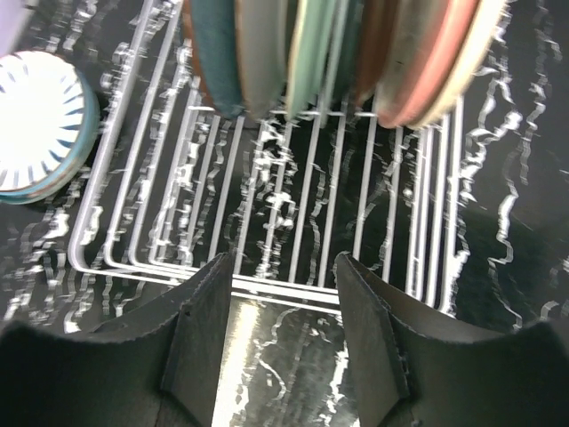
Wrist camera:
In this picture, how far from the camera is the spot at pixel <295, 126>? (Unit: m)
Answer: About 0.414 metres from the camera.
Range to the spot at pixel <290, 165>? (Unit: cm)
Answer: About 40.2 centimetres.
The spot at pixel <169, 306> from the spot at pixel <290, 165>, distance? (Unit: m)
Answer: I get 0.326 metres.
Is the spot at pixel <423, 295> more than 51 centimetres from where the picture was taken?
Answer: No.
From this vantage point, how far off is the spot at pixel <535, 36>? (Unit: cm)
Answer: About 37.5 centimetres.
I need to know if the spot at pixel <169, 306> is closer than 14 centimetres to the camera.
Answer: Yes.
